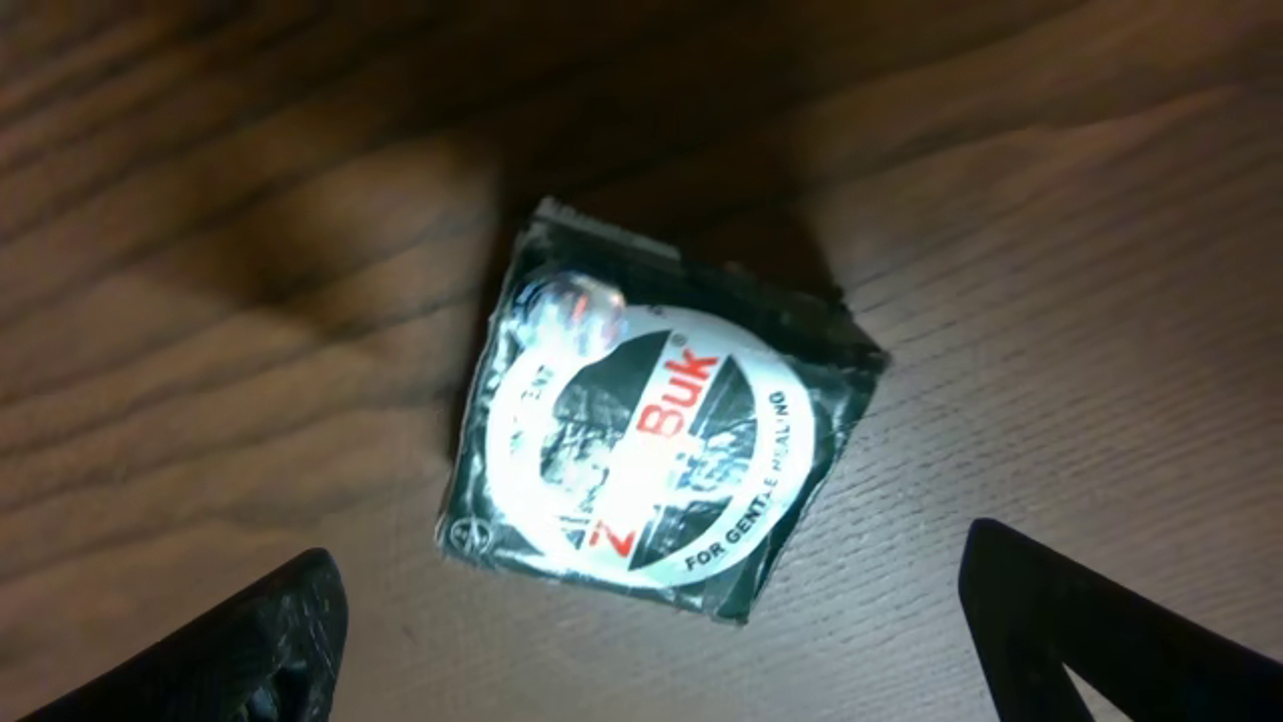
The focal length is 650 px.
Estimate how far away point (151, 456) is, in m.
0.13
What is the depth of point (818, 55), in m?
0.11
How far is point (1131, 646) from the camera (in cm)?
6.6
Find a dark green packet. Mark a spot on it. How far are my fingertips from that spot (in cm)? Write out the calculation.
Where the fingertips would meet: at (634, 597), depth ≈ 9.5 cm
Dark green packet: at (674, 382), depth ≈ 10.3 cm
Forward = object depth - fingertip depth = 10.3 - 9.5 = 0.8 cm
Right of the fingertips ≈ 0.6 cm
Down from the fingertips ≈ -3.1 cm
Distance = √(forward² + right² + down²) = √(0.8² + 0.6² + (-3.1)²) = 3.3 cm
